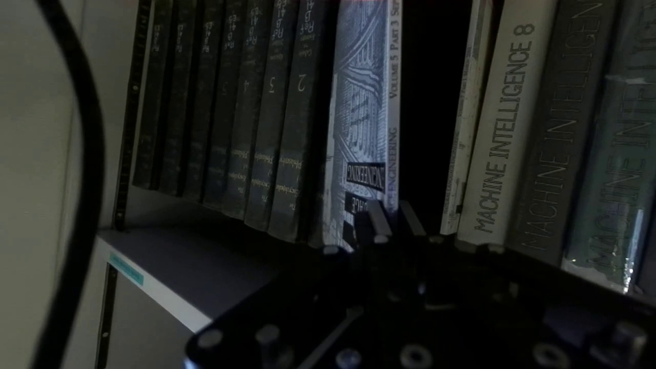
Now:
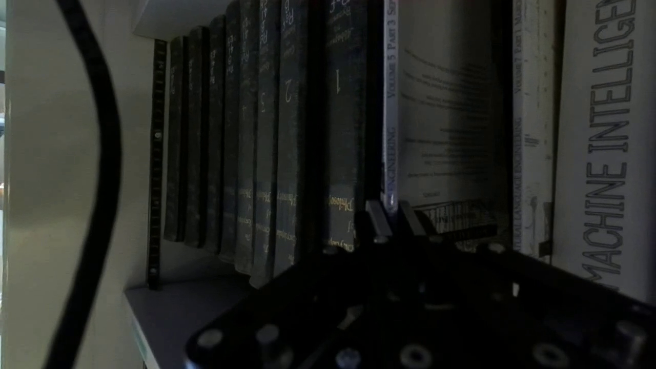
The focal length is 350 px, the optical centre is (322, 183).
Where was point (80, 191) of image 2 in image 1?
[53, 131]
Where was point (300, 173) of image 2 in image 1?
[307, 145]
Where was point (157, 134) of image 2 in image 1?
[134, 87]
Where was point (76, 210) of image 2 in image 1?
[47, 150]
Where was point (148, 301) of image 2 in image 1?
[123, 240]
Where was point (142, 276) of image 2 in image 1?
[109, 219]
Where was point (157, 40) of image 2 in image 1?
out of view
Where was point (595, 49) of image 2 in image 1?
[501, 98]
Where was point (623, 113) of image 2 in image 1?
[509, 137]
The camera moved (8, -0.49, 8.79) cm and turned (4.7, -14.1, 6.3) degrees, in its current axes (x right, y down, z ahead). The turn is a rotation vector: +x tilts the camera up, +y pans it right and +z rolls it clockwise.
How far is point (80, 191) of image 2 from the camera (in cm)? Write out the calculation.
Same point in image 1: (53, 131)
Lens distortion: small
With the camera's turn undone = (53, 131) rotated by (-4.7, 14.1, -6.3) degrees = (169, 186)
Disparity in x = 169 - 80 = 89 px
Pixels from centre = 169 - 322 = -153 px
Depth = (focal length · move right - pixels from centre · move ahead) / disparity = (350 · 8 - (-153) · 8.79) / 89 = (2800 - (-1344.87)) / 89 = 4144.87 / 89 = 46.6 cm
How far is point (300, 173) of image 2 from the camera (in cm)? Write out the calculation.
Same point in image 1: (307, 145)
Lens distortion: small
With the camera's turn undone = (307, 145) rotated by (-4.7, 14.1, -6.3) degrees = (391, 171)
Disparity in x = 391 - 300 = 91 px
Pixels from centre = 391 - 322 = 69 px
Depth = (focal length · move right - pixels from centre · move ahead) / disparity = (350 · 8 - 69 · 8.79) / 91 = (2800 - 606.51) / 91 = 2193.49 / 91 = 24.1 cm
